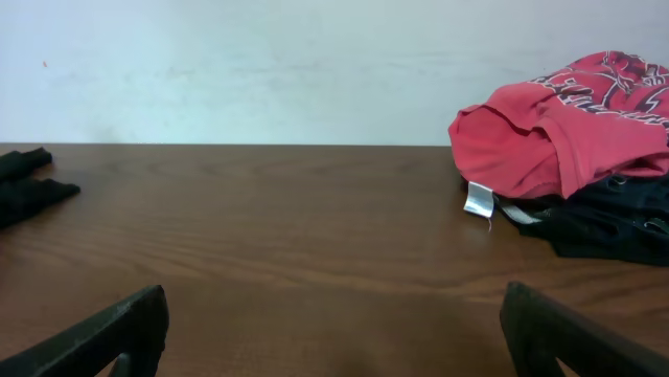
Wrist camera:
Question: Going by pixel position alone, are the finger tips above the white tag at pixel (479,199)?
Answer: no

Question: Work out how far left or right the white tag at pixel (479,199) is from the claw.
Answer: right 17.6 cm

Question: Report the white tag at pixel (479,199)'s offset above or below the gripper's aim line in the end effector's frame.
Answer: down 11.2 cm

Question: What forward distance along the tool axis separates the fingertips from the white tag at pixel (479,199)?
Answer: 29.4 cm

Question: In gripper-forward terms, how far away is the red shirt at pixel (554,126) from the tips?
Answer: 26.5 cm

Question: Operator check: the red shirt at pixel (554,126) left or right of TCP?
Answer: right

